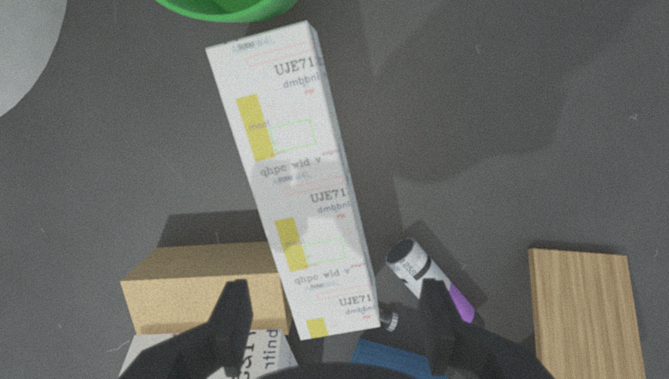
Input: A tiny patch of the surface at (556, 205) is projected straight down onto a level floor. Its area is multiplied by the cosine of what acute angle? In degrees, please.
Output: 0°
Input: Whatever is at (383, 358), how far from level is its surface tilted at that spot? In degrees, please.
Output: 90°
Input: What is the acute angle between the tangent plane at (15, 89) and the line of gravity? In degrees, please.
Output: 2°
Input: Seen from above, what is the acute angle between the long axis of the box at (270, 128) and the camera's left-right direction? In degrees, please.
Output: 76°
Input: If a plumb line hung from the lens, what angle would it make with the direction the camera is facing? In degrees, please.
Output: 19°
